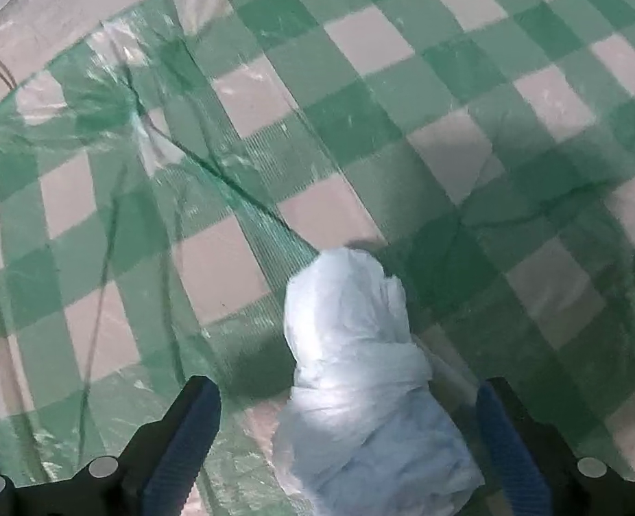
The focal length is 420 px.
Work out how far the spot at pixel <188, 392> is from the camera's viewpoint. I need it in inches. Around 4.0 in
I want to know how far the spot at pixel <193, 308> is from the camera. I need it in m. Around 0.154 m
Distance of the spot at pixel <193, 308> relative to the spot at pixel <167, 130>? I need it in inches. Around 3.1 in
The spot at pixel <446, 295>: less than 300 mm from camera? Yes
